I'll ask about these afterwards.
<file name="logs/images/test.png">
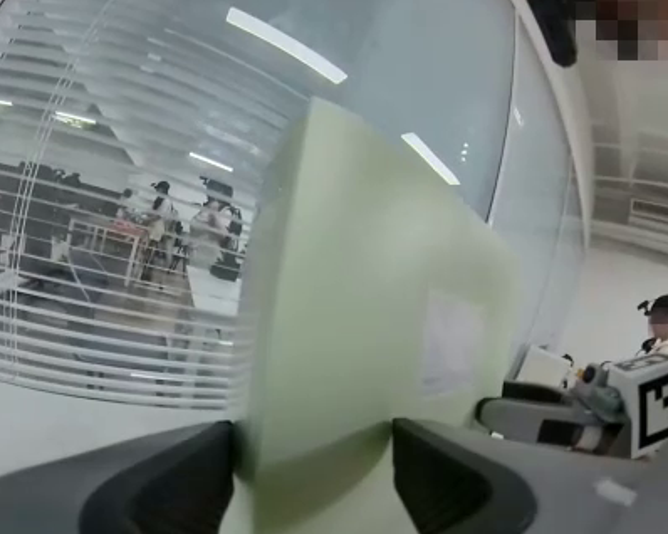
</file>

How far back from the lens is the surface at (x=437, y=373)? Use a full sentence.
The distance between the lens and the surface at (x=437, y=373) is 108 mm.
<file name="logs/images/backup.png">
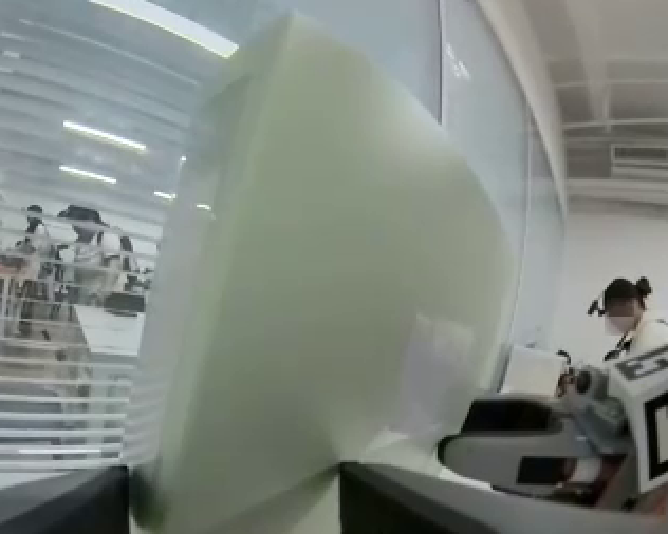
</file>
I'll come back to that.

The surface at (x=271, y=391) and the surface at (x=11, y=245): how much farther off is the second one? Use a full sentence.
The depth gap between the surface at (x=271, y=391) and the farther surface at (x=11, y=245) is 139 mm.
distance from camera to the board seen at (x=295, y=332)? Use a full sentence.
The board seen at (x=295, y=332) sits 76 mm from the camera.
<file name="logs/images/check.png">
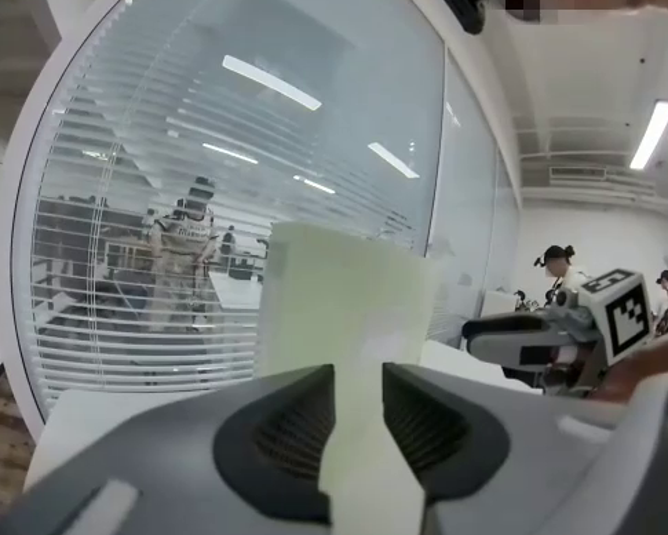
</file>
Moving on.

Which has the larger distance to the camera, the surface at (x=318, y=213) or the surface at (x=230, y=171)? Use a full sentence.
Of the surface at (x=318, y=213) and the surface at (x=230, y=171), the camera is farther from the surface at (x=318, y=213).
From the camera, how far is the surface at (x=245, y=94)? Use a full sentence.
In camera coordinates, the surface at (x=245, y=94) has a depth of 324 mm.
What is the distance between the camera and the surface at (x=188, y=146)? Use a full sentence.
The z-distance from the camera to the surface at (x=188, y=146) is 294 mm.
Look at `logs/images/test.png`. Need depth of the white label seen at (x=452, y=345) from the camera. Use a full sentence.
In camera coordinates, the white label seen at (x=452, y=345) has a depth of 114 mm.
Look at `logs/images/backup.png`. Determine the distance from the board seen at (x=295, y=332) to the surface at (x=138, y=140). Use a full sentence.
The segment joining the board seen at (x=295, y=332) and the surface at (x=138, y=140) has a length of 355 mm.
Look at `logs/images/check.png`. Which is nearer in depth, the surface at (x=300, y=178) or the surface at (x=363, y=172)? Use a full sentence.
Looking at the surface at (x=300, y=178) and the surface at (x=363, y=172), the camera sits closer to the surface at (x=300, y=178).
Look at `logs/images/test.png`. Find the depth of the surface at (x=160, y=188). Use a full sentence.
The depth at the surface at (x=160, y=188) is 272 mm.
